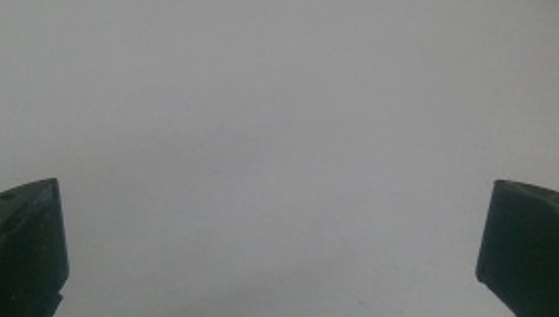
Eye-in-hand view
If I'm looking through this camera, how far away is the spot at (56, 113)?
16.6 cm.
Can you tell me whether the spot at (89, 78) or the spot at (523, 152) is closer to the camera?
The spot at (89, 78).
Tell me which of the spot at (191, 76) and the spot at (422, 56) sits nearer to the lens.
The spot at (191, 76).
what depth is the spot at (355, 21) at
26.0 cm.
